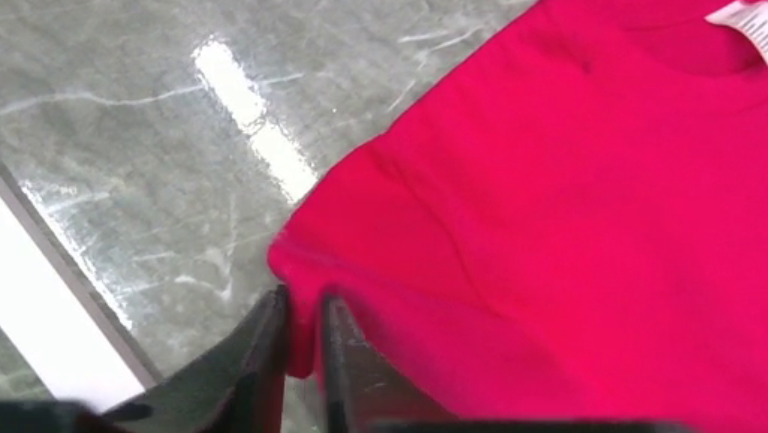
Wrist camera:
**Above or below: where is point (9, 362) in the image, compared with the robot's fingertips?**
below

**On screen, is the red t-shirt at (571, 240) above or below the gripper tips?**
above

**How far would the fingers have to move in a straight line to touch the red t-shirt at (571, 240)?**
175 millimeters

